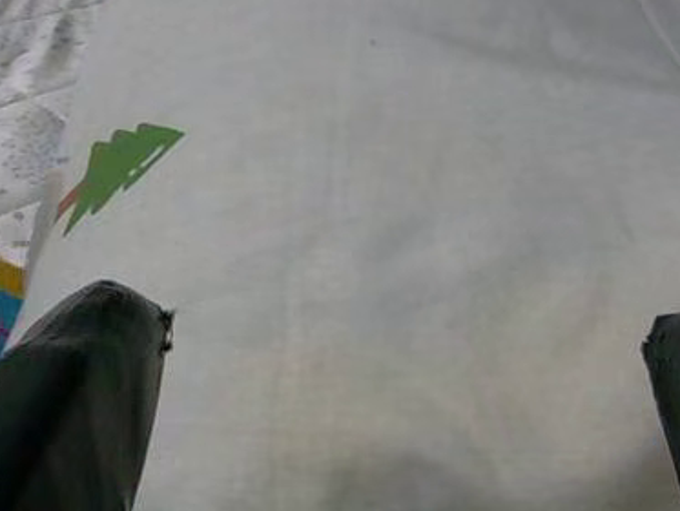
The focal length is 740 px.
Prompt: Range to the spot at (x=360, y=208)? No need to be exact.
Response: about 18 centimetres

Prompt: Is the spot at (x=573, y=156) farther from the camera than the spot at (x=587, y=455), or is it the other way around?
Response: the spot at (x=573, y=156)

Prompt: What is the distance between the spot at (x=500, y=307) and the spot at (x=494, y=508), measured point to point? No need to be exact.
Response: about 4 centimetres

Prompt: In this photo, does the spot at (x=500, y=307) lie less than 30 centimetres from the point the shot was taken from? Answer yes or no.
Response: yes

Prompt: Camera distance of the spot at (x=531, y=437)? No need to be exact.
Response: about 14 centimetres

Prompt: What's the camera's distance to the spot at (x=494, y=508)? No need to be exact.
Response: about 14 centimetres

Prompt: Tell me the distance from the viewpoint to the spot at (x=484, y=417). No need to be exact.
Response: about 14 centimetres

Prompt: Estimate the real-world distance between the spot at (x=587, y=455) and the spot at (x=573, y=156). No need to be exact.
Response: about 7 centimetres

